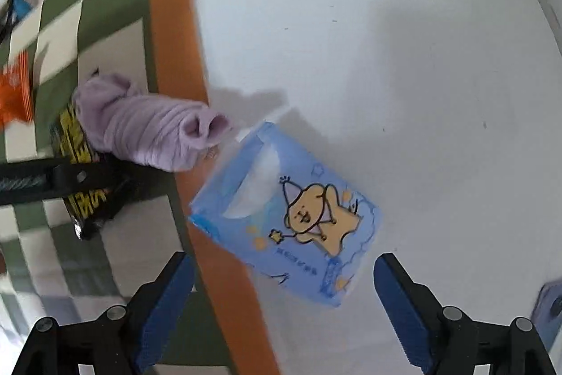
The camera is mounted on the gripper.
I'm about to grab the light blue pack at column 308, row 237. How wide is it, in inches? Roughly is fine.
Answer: 3 inches.
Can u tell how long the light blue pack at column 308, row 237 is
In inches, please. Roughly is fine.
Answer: 4 inches.
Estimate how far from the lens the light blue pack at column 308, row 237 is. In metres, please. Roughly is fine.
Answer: 0.16 metres.
